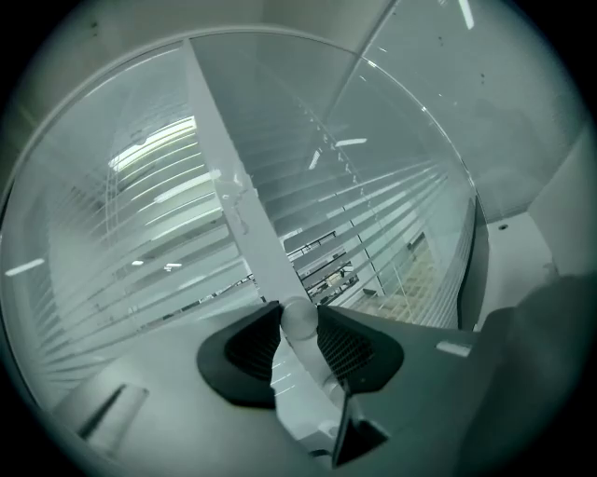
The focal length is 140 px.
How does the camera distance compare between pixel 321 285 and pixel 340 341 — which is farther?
pixel 321 285

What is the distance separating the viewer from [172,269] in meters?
0.104

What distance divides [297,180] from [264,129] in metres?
0.100

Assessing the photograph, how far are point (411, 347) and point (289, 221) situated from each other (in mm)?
142

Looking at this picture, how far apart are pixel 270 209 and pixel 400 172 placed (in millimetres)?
281

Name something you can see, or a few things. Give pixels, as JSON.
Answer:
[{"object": "clear round tilt wand", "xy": [301, 320]}]

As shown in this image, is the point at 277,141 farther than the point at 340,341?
Yes

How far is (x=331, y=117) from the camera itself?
0.224 m

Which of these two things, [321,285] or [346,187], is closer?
[321,285]

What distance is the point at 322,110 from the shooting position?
0.223 metres

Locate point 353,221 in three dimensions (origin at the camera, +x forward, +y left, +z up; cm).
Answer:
(17.8, -7.2, 1.9)

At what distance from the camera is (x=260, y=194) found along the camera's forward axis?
15.2cm

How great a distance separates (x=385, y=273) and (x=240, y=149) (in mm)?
253

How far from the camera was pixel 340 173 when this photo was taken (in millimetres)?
192

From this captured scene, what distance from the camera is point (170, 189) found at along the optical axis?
11.4cm

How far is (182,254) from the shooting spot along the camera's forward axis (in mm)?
109

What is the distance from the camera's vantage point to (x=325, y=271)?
0.493ft

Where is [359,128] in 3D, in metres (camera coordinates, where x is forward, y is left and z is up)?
(0.240, -0.129, 0.228)
